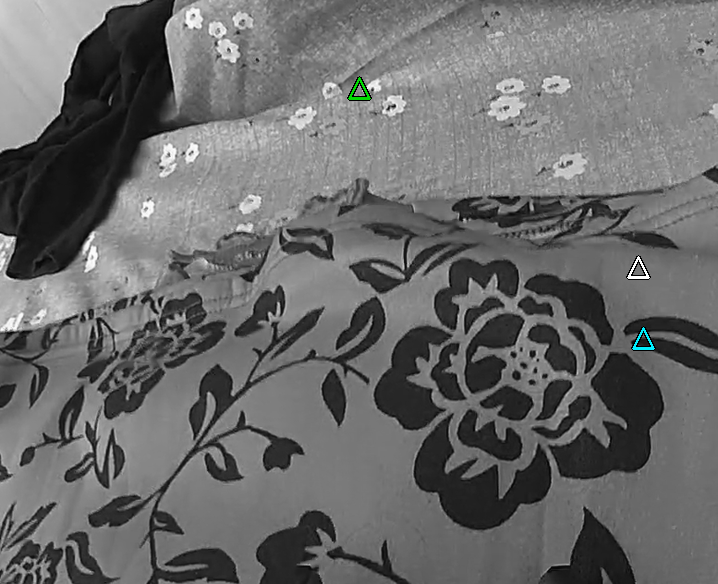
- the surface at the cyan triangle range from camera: 13.7 cm
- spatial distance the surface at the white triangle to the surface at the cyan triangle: 2.5 cm
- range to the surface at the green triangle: 43.8 cm
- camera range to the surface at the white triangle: 15.1 cm
